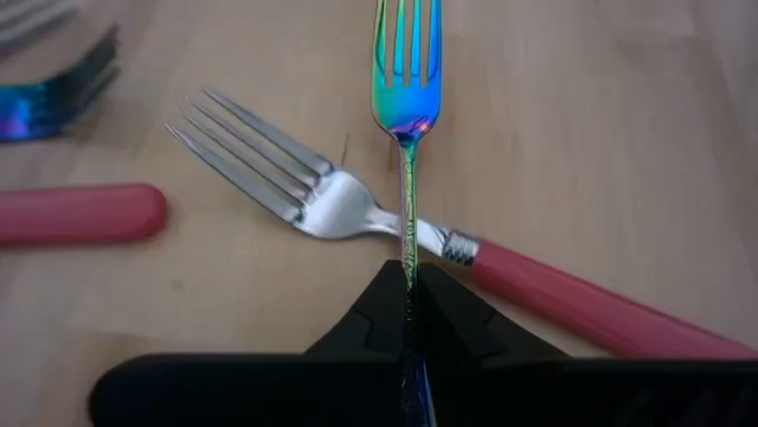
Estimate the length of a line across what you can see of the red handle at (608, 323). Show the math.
Physical size ~ 1.6 cm
Edges: (600, 344), (620, 295)
Apparent size = sqrt((620 - 600)**2 + (344 - 295)**2) = 53 px
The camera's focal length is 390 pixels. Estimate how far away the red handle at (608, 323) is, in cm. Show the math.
Distance from the camera = focal length * physical size / apparent size = 390 * 1.6 / 53 = 11.8 cm
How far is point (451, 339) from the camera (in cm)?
7.0
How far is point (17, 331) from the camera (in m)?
0.110
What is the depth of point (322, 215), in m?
0.128
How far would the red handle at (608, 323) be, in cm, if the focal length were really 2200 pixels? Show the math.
Distance from the camera = focal length * physical size / apparent size = 2200 * 1.6 / 53 = 66.4 cm
